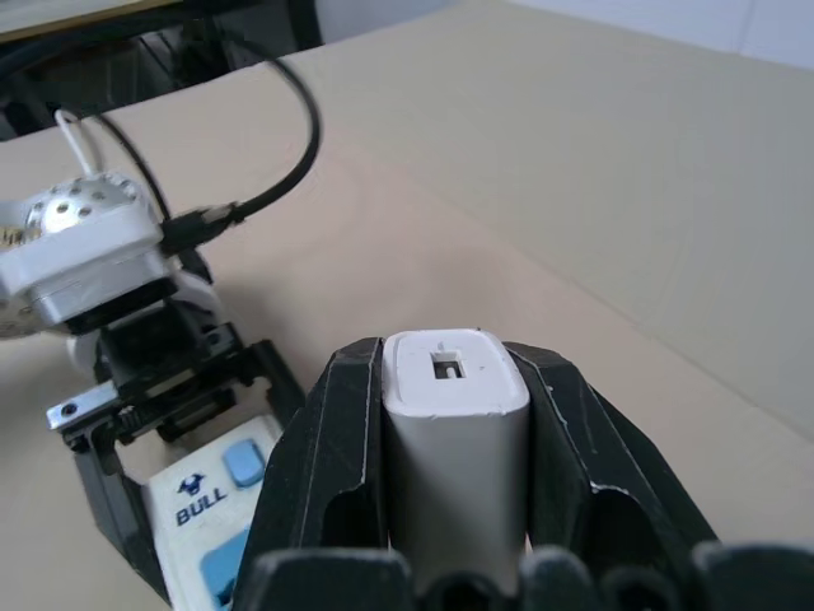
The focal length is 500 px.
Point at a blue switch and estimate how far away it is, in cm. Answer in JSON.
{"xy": [244, 461], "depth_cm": 20.2}
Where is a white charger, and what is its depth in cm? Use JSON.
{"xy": [455, 393], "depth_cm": 7.4}
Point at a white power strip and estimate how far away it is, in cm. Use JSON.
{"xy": [201, 499], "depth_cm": 19.3}
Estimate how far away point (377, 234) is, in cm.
36.4
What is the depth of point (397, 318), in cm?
30.1
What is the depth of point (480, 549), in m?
0.075
